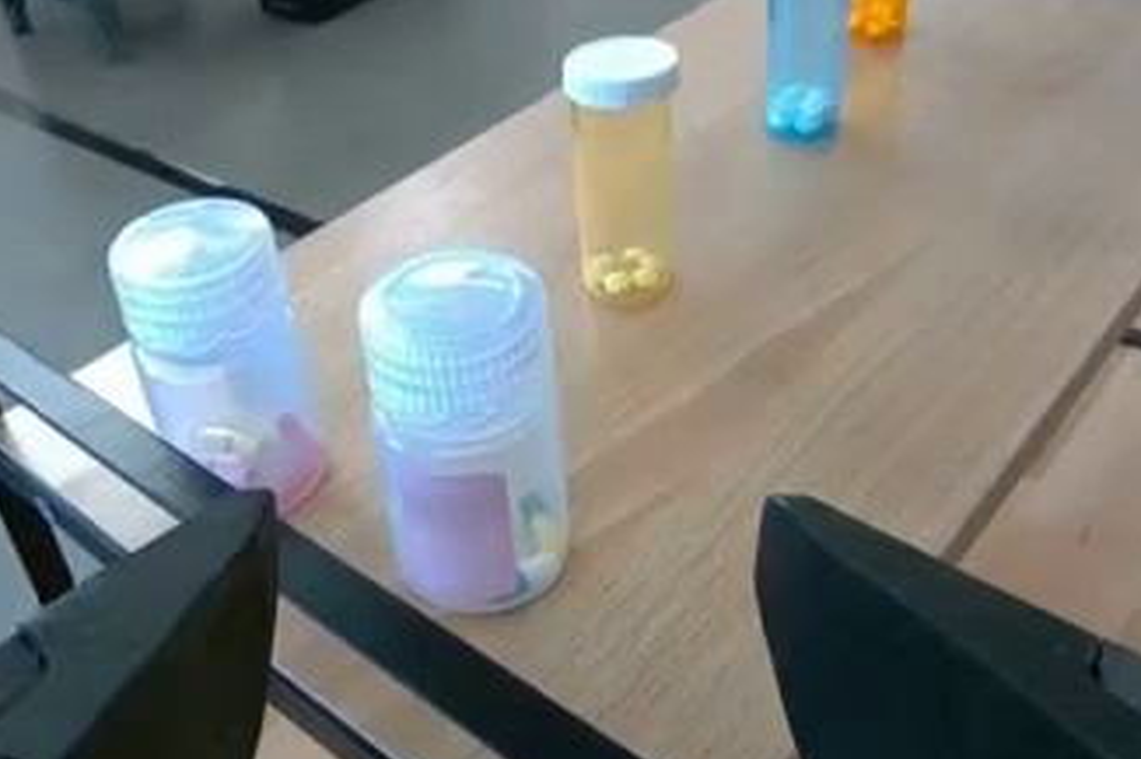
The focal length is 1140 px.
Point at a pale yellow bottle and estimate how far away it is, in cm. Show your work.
Location: (621, 68)
Endpoints: (621, 40), (621, 306)
Size in the image = 306 - 40 = 266 px
Actual size ~ 6.5 cm
Distance = focal length * actual size / size in the image = 1140 * 6.5 / 266 = 27.9 cm
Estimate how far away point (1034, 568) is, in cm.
38.5
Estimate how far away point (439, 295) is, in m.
0.196
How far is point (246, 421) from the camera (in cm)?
22.7
